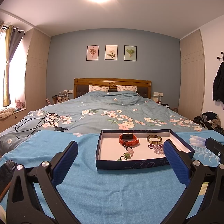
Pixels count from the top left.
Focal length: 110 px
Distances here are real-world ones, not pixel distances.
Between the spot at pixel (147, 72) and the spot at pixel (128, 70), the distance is forty-six centimetres.
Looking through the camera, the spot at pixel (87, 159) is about twenty-eight centimetres away.
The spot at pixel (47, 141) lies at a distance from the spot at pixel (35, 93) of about two hundred forty-seven centimetres.
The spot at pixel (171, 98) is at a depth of two hundred forty-two centimetres.
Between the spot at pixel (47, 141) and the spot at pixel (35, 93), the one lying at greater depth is the spot at pixel (35, 93).
